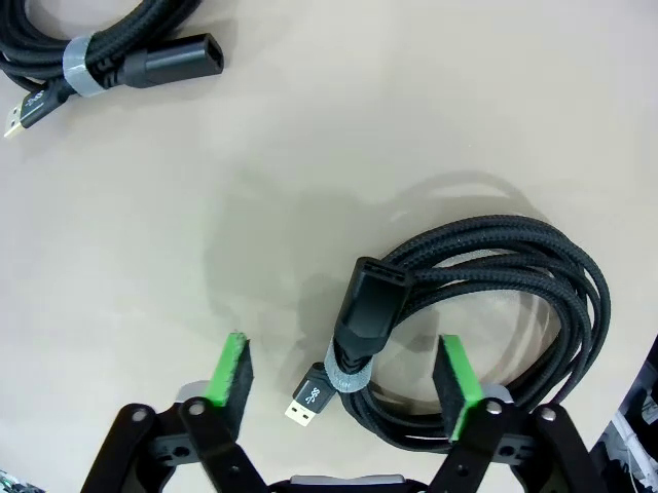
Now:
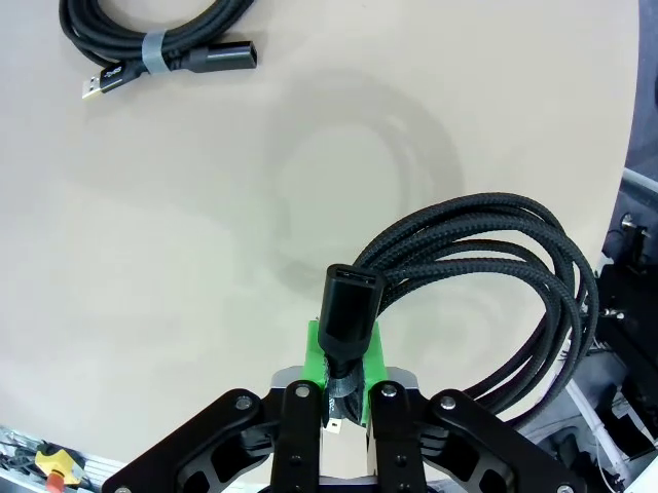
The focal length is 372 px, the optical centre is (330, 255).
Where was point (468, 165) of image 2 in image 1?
[530, 199]
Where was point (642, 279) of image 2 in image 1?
out of view
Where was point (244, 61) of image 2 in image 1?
[199, 64]
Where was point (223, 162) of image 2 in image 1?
[188, 210]
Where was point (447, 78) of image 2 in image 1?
[501, 75]
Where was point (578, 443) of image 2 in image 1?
[607, 449]
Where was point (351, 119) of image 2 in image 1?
[365, 140]
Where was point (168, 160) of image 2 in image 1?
[118, 209]
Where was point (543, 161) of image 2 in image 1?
[620, 188]
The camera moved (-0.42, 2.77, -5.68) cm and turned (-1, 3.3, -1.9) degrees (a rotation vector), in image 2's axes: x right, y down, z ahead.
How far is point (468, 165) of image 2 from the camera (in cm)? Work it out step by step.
In image 1: (530, 199)
Lens distortion: too large to triangulate
Depth ≈ 19.2 cm
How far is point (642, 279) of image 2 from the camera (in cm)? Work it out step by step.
In image 1: out of view, so can't triangulate
Depth ≈ 107.7 cm
